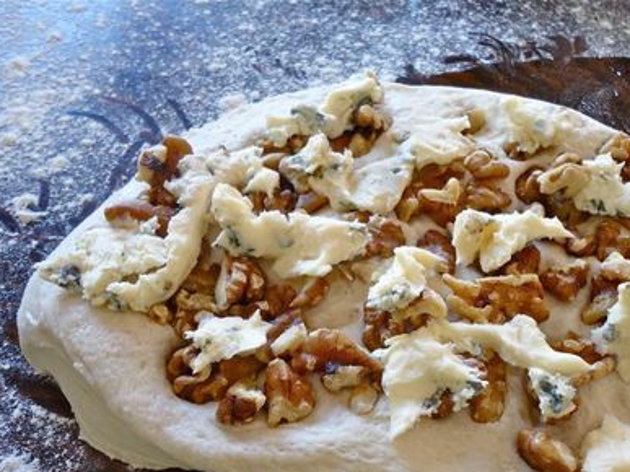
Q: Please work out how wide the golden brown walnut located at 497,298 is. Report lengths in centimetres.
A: From the image, the width of the golden brown walnut located at 497,298 is estimated at 1.2 centimetres.
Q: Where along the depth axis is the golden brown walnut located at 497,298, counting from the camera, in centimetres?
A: In camera coordinates, the golden brown walnut located at 497,298 has a depth of 33.0 centimetres.
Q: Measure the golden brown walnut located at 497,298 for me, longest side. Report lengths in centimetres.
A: In the real world, the longest dimension of the golden brown walnut located at 497,298 is about 2.6 centimetres.
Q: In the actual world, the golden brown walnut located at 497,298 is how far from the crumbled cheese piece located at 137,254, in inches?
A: Measured point to point, the golden brown walnut located at 497,298 and the crumbled cheese piece located at 137,254 are 3.9 inches apart.
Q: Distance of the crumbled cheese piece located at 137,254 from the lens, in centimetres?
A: Measured from the camera, the crumbled cheese piece located at 137,254 is 33.9 centimetres away.
